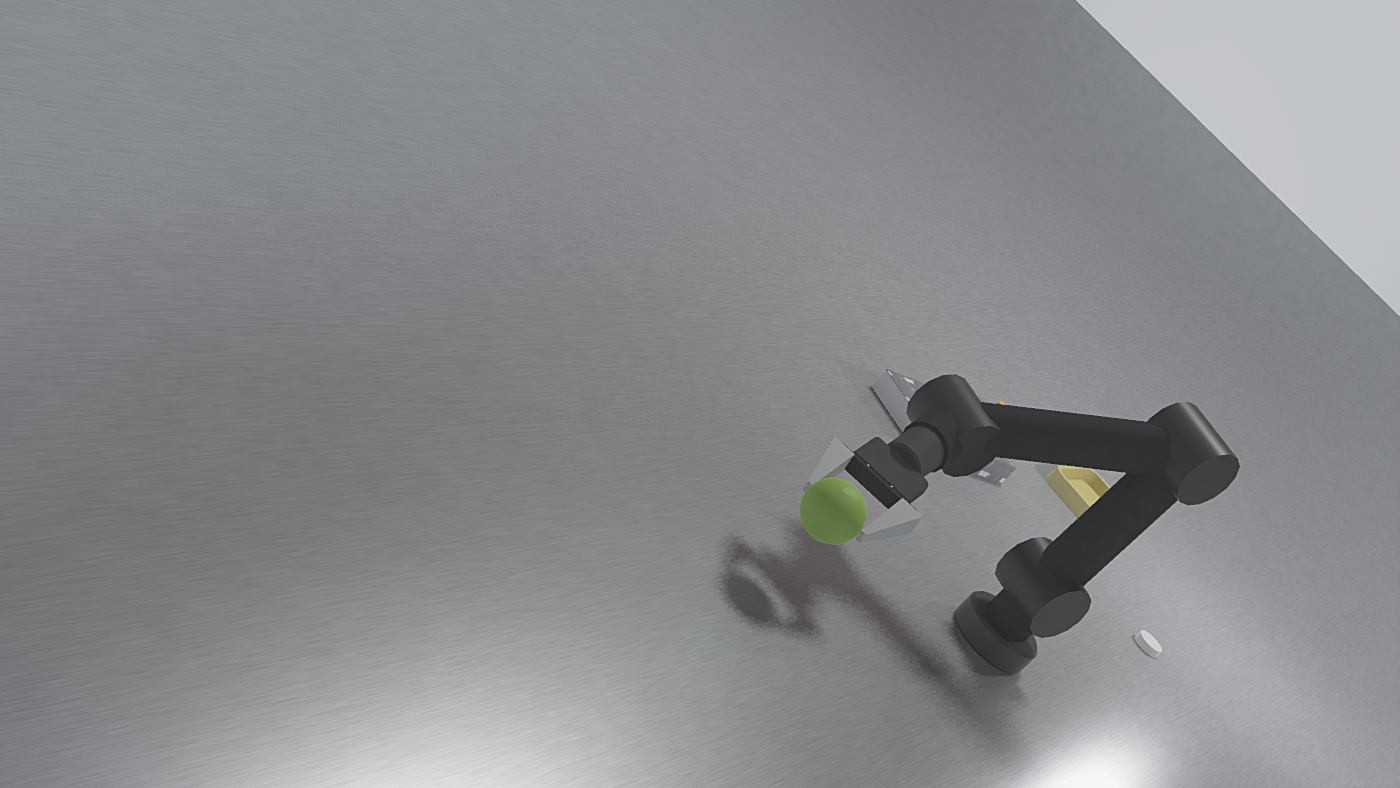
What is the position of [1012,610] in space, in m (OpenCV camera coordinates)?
(0.360, 0.249, 2.386)

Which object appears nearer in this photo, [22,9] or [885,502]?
[22,9]

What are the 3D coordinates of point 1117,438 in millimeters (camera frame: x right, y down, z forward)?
(463, 49, 2298)

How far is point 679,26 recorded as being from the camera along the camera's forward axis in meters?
3.561

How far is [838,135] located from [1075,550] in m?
1.533

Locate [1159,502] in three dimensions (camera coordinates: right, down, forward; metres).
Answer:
(0.513, 0.121, 2.316)

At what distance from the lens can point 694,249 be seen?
2771 millimetres

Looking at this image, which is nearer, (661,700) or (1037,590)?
(661,700)

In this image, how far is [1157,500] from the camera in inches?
91.16

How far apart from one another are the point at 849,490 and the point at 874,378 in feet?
2.527

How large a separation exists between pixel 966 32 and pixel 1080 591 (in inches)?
129.32

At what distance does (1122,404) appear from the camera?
144.00 inches

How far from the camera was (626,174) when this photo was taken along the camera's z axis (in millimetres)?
2813

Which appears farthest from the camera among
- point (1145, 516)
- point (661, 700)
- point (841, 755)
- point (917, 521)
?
point (1145, 516)

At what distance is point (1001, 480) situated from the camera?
2884 mm

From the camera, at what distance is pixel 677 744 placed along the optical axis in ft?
5.903

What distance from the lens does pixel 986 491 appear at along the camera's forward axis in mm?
2831

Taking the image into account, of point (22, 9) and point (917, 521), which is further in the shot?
point (917, 521)

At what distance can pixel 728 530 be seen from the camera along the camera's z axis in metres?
2.190

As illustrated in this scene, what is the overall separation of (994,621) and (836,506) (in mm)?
392

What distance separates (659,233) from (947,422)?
1.976ft

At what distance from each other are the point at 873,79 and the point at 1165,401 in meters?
0.920

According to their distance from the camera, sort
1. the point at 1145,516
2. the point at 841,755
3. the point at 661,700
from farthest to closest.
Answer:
1. the point at 1145,516
2. the point at 841,755
3. the point at 661,700
